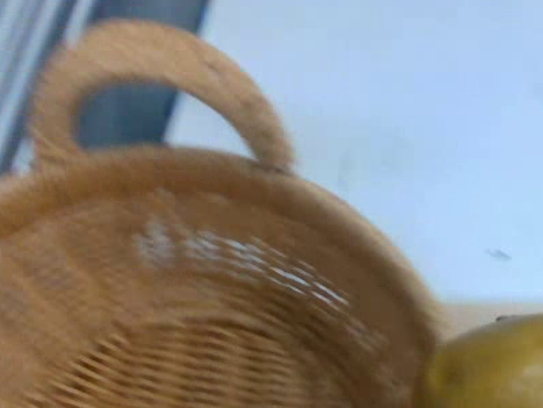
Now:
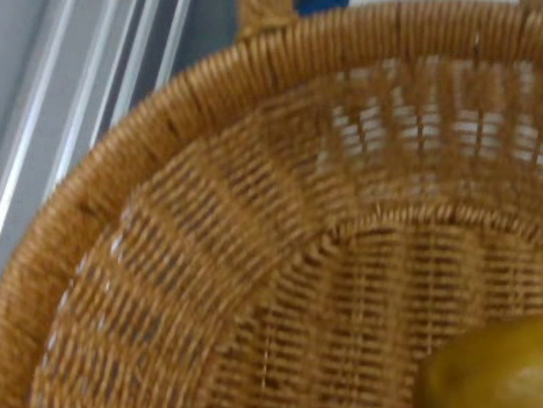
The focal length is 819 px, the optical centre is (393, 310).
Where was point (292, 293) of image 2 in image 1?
[81, 375]
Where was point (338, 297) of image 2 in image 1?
[123, 382]
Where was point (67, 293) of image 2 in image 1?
out of view
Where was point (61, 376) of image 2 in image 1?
out of view
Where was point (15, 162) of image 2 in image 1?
out of view
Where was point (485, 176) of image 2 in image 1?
[252, 287]
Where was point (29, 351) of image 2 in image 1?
out of view
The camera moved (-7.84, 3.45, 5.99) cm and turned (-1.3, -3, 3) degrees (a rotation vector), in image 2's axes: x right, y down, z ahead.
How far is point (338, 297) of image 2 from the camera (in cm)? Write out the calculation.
In image 1: (123, 382)
Lens distortion: small
Without the rotation = (123, 382) rotated by (1.3, 3, -3) degrees = (174, 375)
Shift in x = 174 − 338 = -164 px
Pixels from centre = 174 − 393 = -219 px
Depth = (focal length × move right − pixels from centre × move ahead) / shift = (819 × (-7.84) − (-219) × 5.99) / (-164) = (-6420.96 − (-1311.81)) / (-164) = -5109.15 / (-164) = 31.2 cm
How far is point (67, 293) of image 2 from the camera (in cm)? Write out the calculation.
In image 1: out of view, so can't triangulate
Estimated depth ≈ 28.2 cm
